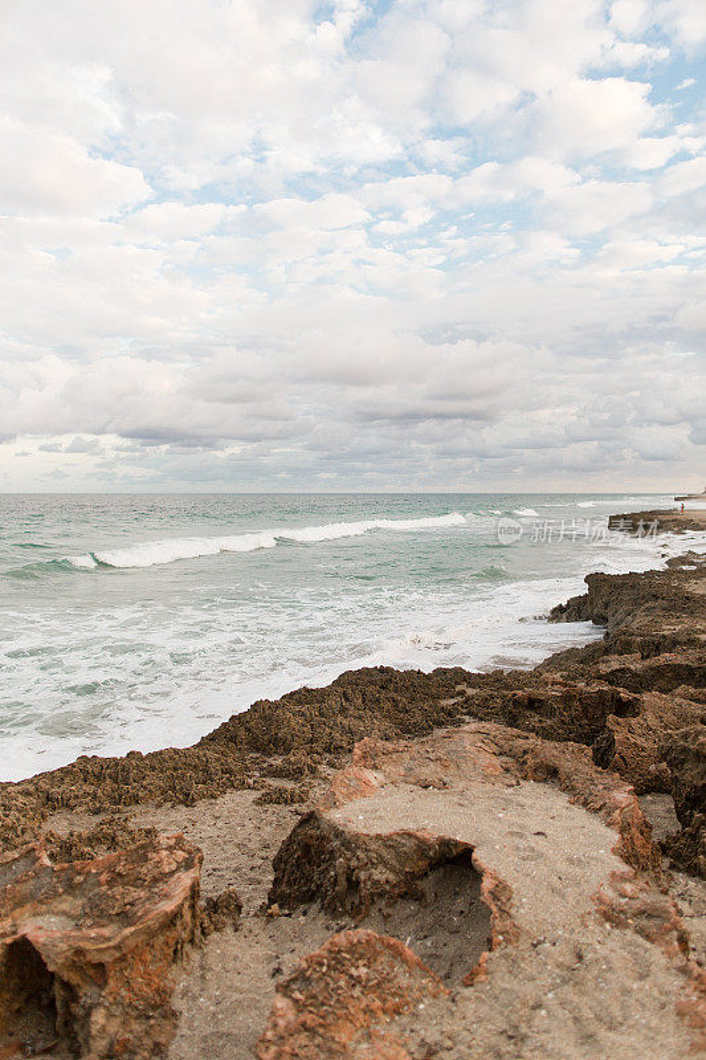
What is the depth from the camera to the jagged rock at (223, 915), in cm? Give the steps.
Edge pixels: (235, 889), (205, 936)
Real span parallel to the image plane ≈ 26.5 cm
Apparent span = √((235 - 205)² + (936 - 889)²) = 56 px
Focal length ≈ 610 px
Distance from the camera = focal length · real span / apparent span = 610 · 26.5 / 56 = 288.7 cm
